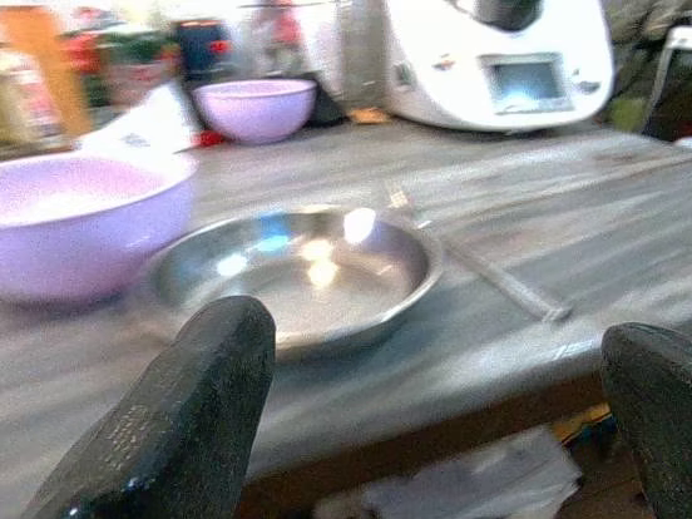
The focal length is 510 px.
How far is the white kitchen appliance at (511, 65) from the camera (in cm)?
69.1
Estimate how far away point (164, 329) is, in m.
0.234
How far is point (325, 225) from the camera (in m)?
0.341
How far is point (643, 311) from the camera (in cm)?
29.5
